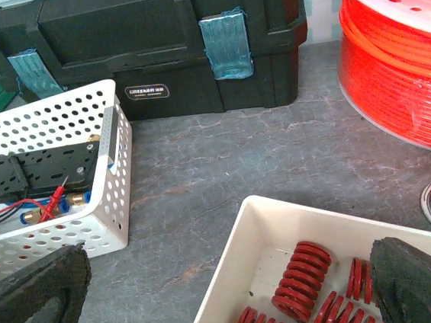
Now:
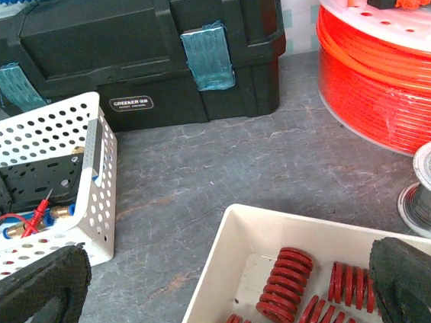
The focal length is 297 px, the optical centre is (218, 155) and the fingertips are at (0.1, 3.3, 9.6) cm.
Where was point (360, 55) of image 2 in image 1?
[386, 44]
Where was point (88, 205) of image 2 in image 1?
[103, 193]
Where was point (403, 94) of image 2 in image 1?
out of view
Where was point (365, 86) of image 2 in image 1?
[389, 77]
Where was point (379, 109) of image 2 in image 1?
[404, 101]
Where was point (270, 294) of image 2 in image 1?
[286, 288]
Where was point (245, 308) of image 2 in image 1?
[260, 301]
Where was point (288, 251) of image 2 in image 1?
[305, 245]
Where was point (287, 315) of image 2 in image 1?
[303, 310]
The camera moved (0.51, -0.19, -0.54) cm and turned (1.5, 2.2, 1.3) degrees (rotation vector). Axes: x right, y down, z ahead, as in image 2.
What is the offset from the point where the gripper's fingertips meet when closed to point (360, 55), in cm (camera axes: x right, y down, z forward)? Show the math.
Match in image 1: (386, 44)
Lens distortion: small
With the camera's turn undone = (386, 44) rotated by (-1.5, -2.2, -1.3) degrees = (367, 51)
Disparity in x = 367 - 360 = 7 px, too small to triangulate
Estimated depth ≈ 28.6 cm
Right of the camera = (x - centre x) × depth / focal length = (360 - 218) × 28.6 / 297 = 13.7 cm
Down from the camera = (y - centre y) × depth / focal length = (55 - 155) × 28.6 / 297 = -9.6 cm
Offset = (right, down, depth) - fingertips = (13.7, -9.6, 28.6) - (0.1, 3.3, 9.6) = (13.6, -12.9, 19.0) cm
Would the fingertips close on that exact spot? no
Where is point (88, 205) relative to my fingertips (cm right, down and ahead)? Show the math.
Match in image 1: (103, 193)
Lens distortion: small
With the camera's turn undone = (103, 193) rotated by (-1.5, -2.2, -1.3) degrees = (90, 204)
Disparity in x = 90 - 88 = 2 px, too small to triangulate
Estimated depth ≈ 25.3 cm
Right of the camera = (x - centre x) × depth / focal length = (88 - 218) × 25.3 / 297 = -11.1 cm
Down from the camera = (y - centre y) × depth / focal length = (205 - 155) × 25.3 / 297 = 4.3 cm
Offset = (right, down, depth) - fingertips = (-11.1, 4.3, 25.3) - (0.1, 3.3, 9.6) = (-11.2, 1.0, 15.7) cm
Would the fingertips close on that exact spot? no
